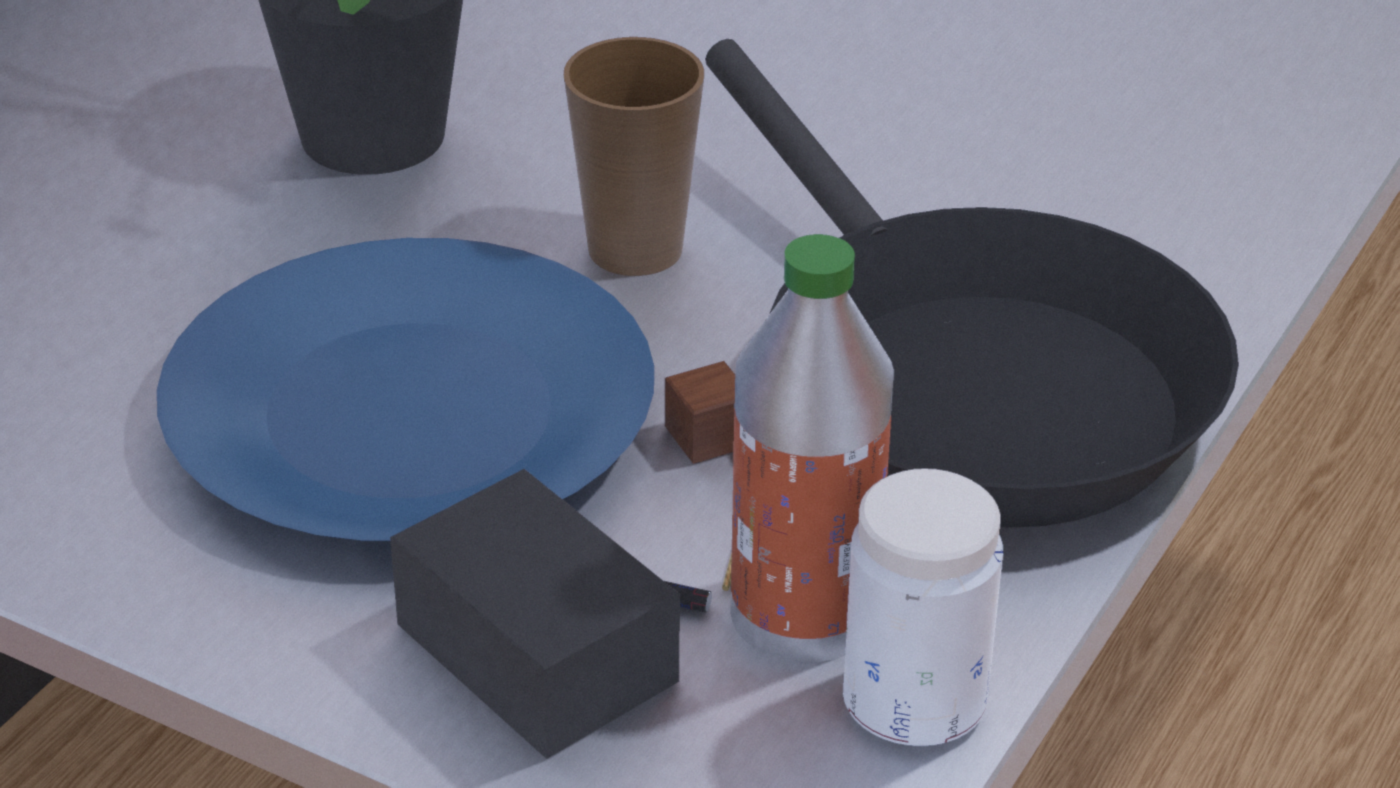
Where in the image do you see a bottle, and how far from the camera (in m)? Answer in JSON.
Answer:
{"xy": [805, 456], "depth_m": 1.169}

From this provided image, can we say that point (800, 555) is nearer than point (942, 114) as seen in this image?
Yes

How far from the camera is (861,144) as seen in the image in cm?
159.7

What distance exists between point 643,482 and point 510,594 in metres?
0.166

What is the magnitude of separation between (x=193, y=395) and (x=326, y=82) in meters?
0.235

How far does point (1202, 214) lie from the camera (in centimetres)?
154.1

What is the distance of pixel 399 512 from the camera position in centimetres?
131.2

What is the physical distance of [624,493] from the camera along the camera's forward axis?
134.0 cm

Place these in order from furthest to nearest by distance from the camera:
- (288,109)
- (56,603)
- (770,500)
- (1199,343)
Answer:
1. (288,109)
2. (1199,343)
3. (56,603)
4. (770,500)

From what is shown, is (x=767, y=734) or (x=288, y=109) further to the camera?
(x=288, y=109)

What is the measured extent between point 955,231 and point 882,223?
0.042 metres

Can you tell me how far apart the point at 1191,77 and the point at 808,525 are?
591mm

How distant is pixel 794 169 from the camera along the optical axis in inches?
58.71

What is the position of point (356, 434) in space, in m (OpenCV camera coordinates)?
(-0.175, 0.021, 1.369)

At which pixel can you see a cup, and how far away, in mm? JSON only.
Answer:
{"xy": [634, 148], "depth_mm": 1426}

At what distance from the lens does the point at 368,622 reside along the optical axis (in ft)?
4.147

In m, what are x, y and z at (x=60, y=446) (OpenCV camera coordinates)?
(-0.326, 0.027, 1.366)

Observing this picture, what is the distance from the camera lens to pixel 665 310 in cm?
146.3

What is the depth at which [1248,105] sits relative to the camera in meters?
1.635
